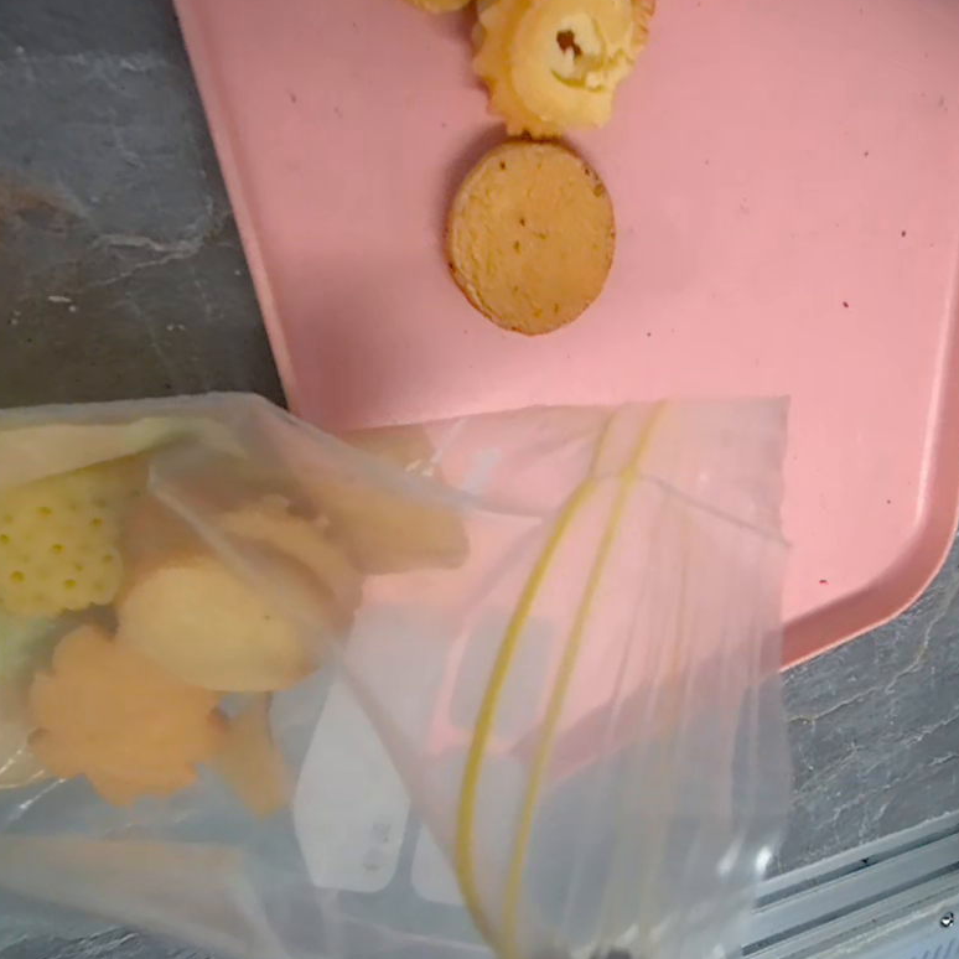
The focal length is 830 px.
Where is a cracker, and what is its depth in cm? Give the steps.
Pixel: (532, 233)
Edge pixels: (447, 237), (615, 237)
Span in pixels = 615 - 447 = 168 px
Physical span ≈ 4.2 cm
Depth = focal length · physical span / span in pixels = 830 · 4.2 / 168 = 20.8 cm
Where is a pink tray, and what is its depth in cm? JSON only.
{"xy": [804, 150], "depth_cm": 22.8}
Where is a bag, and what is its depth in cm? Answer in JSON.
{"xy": [218, 677], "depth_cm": 17.6}
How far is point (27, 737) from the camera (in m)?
0.189
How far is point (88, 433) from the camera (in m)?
0.165
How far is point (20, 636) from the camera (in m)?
0.179
